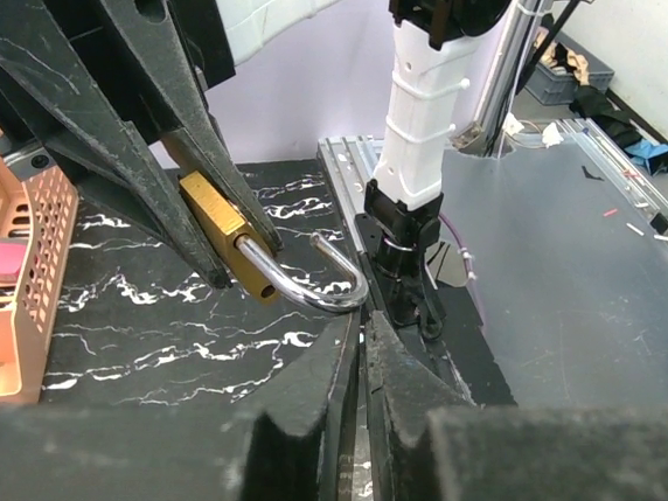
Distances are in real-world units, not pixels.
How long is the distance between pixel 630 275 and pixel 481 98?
1.233 feet

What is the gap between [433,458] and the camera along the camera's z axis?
0.134 feet

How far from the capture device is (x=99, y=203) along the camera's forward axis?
0.190 m

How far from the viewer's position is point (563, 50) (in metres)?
2.618

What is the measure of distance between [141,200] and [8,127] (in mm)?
68

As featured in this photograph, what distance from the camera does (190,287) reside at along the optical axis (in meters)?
0.631

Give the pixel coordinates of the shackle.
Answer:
(319, 291)

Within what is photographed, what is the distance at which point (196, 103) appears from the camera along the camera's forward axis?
0.155 metres

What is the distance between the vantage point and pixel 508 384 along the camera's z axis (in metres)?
0.569

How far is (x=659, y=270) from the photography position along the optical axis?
728 millimetres

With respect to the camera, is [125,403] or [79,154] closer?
[79,154]

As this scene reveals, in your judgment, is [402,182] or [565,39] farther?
[565,39]

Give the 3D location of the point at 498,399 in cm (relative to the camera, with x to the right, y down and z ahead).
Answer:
(18.5, 16.8, 55.4)

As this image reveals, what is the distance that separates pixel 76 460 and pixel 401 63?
45.8cm

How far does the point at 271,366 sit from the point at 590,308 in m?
0.433

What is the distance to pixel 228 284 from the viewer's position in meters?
0.164

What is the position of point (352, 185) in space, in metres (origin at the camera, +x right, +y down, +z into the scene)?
(0.030, -0.102, 0.793)

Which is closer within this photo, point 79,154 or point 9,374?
point 79,154
